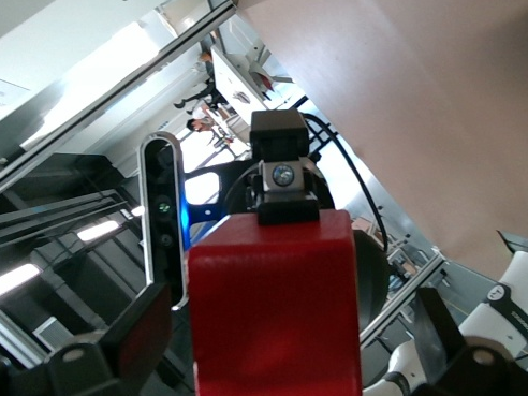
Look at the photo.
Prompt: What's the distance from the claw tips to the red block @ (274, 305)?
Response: 2.5 cm

